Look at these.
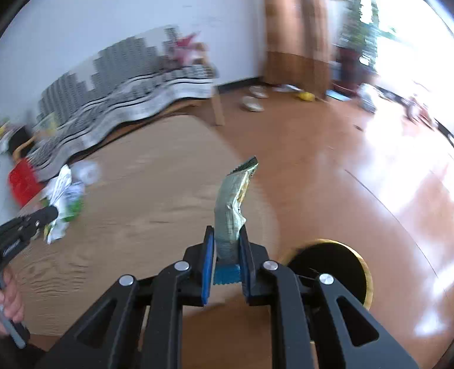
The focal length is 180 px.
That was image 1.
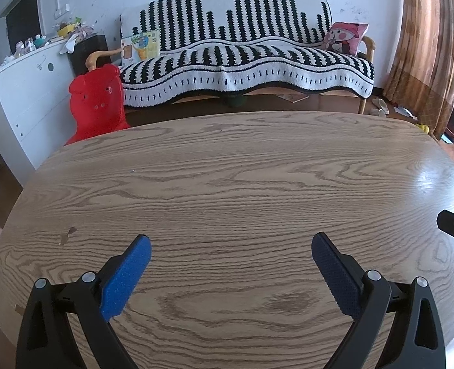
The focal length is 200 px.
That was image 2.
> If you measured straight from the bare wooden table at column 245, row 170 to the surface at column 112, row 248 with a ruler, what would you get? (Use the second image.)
About 21.7 centimeters.
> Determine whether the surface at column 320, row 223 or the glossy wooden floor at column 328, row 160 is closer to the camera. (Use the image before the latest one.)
The surface at column 320, row 223.
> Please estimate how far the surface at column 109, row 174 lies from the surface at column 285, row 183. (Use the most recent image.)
About 29.6 centimeters.
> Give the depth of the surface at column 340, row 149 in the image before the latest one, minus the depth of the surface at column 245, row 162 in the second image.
64.5 centimeters.
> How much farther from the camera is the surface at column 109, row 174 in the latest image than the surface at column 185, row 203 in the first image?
4.4 centimeters.
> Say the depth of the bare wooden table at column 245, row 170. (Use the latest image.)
About 29.2 centimeters.
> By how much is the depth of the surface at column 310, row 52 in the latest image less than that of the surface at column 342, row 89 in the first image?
74.7 centimeters.
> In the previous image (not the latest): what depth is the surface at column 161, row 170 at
About 33.5 centimeters.
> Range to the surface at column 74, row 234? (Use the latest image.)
About 22.7 centimeters.
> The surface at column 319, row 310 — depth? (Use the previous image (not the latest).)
About 5.2 centimeters.
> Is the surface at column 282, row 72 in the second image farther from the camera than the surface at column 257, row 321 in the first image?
Yes.
